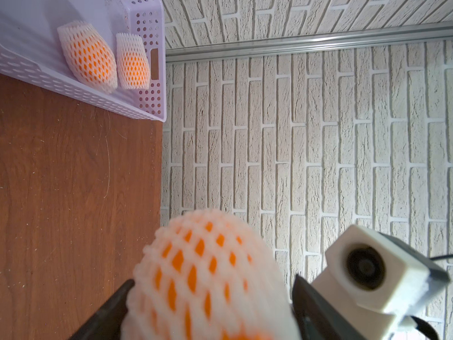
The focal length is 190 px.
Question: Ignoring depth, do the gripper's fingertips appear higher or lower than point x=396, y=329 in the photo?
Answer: higher

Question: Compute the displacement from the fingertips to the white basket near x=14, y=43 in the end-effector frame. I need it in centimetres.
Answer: left 24.4, up 11.8, forward 21.1

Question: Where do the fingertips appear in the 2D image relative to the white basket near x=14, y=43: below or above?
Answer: below

